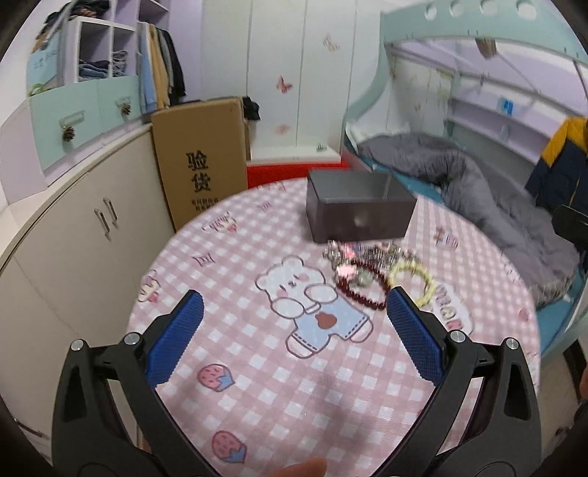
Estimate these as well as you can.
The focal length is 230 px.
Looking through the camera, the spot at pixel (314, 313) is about 21.7 centimeters away.
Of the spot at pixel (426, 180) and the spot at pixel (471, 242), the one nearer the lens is the spot at pixel (471, 242).
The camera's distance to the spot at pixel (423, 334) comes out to 7.0 centimeters.
